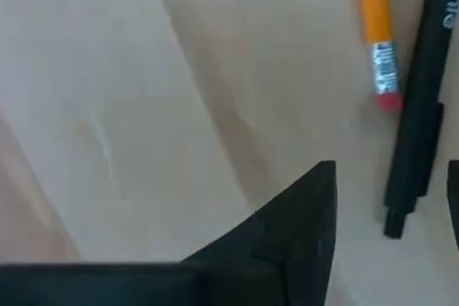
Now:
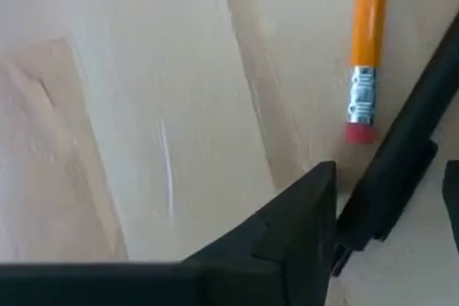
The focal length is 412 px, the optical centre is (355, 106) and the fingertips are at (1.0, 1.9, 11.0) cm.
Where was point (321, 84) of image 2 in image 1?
[261, 39]
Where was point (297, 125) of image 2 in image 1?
[239, 77]
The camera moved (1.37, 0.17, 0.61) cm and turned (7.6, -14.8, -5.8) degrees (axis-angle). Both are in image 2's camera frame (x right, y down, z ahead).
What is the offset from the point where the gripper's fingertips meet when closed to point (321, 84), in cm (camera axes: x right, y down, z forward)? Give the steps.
In image 1: (261, 39)
Lens distortion: small
Without the rotation = (261, 39) rotated by (-7.6, 14.8, 5.8) degrees = (374, 92)
Shift in x = 374 − 321 = 53 px
Pixels from centre = 374 − 355 = 19 px
Depth = (focal length × move right − pixels from centre × move ahead) / shift = (412 × 1.37 − 19 × 0.61) / 53 = (564.44 − 11.59) / 53 = 552.85 / 53 = 10.4 cm
Right of the camera = (x − centre x) × depth / focal length = (321 − 355) × 10.4 / 412 = -0.9 cm
Down from the camera = (y − centre y) × depth / focal length = (84 − 106) × 10.4 / 412 = -0.6 cm
Offset = (right, down, depth) − fingertips = (-0.9, -0.6, 10.4) − (1.0, 1.9, 11.0) = (-1.9, -2.5, -0.6) cm
Is that point where the fingertips would close? no
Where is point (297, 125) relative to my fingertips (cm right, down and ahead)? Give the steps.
In image 1: (239, 77)
Lens distortion: small
Without the rotation = (239, 77) rotated by (-7.6, 14.8, 5.8) degrees = (349, 126)
Shift in x = 349 − 297 = 52 px
Pixels from centre = 349 − 355 = -6 px
Depth = (focal length × move right − pixels from centre × move ahead) / shift = (412 × 1.37 − (-6) × 0.61) / 52 = (564.44 − (-3.66)) / 52 = 568.1 / 52 = 10.9 cm
Right of the camera = (x − centre x) × depth / focal length = (297 − 355) × 10.9 / 412 = -1.5 cm
Down from the camera = (y − centre y) × depth / focal length = (125 − 106) × 10.9 / 412 = 0.5 cm
Offset = (right, down, depth) − fingertips = (-1.5, 0.5, 10.9) − (1.0, 1.9, 11.0) = (-2.5, -1.4, -0.1) cm
Is that point where the fingertips would close? maybe
